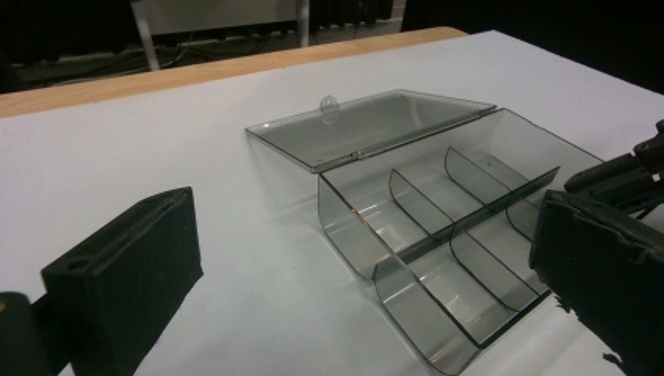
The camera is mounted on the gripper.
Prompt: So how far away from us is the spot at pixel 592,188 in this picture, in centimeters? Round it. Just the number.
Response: 21

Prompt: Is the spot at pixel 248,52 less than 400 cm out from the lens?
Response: Yes.

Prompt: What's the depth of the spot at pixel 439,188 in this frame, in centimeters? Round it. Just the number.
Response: 26

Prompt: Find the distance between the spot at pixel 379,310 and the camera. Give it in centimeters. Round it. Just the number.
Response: 19

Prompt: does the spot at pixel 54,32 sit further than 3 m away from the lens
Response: No.

